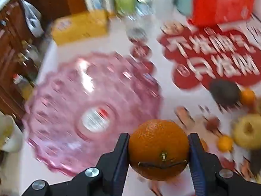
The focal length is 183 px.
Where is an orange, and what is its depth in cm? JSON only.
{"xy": [159, 149], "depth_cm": 9.7}
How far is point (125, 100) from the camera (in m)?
0.387
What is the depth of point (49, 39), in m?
1.721
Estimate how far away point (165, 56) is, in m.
0.491
